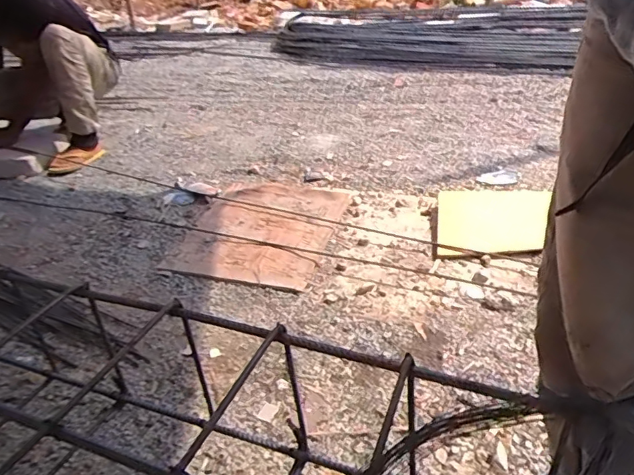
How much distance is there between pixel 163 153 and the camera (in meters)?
1.890

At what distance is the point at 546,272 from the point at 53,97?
197.4 cm

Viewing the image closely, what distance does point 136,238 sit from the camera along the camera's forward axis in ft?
4.587

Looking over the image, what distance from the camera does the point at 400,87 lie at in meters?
2.248

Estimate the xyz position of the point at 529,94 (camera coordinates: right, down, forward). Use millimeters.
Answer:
(859, -579, 2049)

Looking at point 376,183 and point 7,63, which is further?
point 7,63

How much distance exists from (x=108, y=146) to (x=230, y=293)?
42.93 inches

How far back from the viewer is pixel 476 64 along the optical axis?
243.2cm

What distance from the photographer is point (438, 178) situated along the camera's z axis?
157.7cm

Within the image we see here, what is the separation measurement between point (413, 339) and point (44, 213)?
118.3 cm

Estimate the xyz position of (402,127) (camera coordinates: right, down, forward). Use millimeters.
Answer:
(320, -412, 1900)

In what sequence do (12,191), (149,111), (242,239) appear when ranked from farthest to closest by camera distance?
1. (149,111)
2. (12,191)
3. (242,239)

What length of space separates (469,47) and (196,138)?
61.64 inches

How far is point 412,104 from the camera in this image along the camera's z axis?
6.782ft

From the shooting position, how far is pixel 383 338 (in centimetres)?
102.4

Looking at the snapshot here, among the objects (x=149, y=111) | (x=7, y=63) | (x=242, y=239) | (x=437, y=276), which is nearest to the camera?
(x=437, y=276)

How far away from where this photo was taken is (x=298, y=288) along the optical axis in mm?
1160

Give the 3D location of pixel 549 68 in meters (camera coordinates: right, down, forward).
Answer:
(1.045, -0.761, 2.278)

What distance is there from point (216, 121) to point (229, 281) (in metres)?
1.115

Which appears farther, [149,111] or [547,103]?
[149,111]

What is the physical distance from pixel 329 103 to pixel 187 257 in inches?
44.49

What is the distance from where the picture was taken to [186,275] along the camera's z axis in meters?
1.238

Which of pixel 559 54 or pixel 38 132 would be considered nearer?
pixel 38 132
